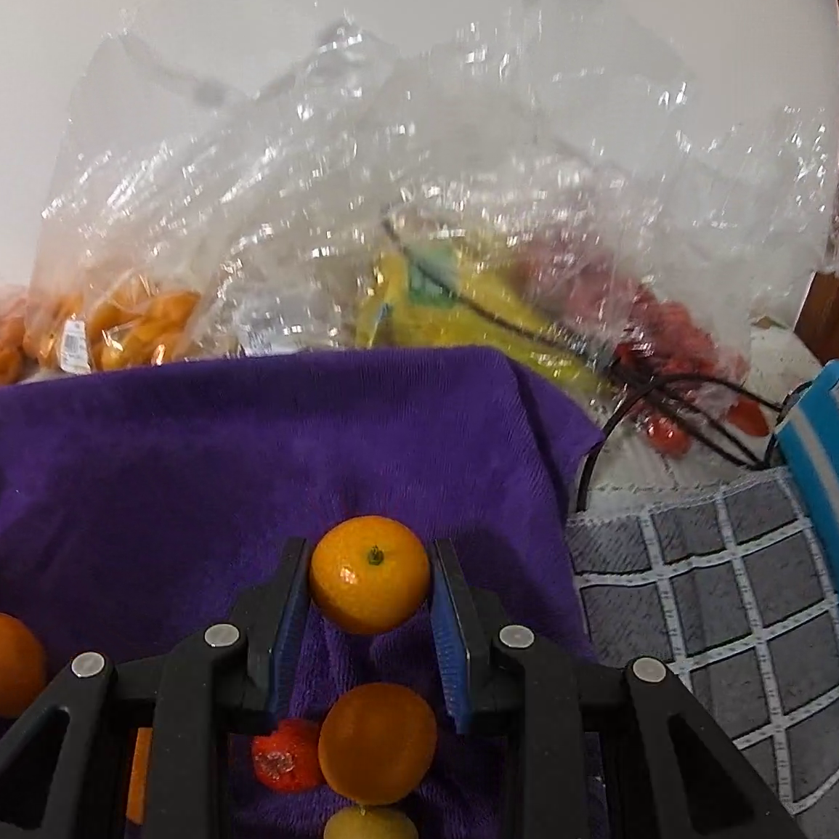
teleop here, will the orange seen at 370,565 fit between the pads at 5.8 centimeters open? (Y/N)

Y.

Measure how far the purple towel seen at 136,496 and the orange seen at 370,565 are from each other. Answer in cm. Tell me briefly.

Looks like 14.5 centimeters.

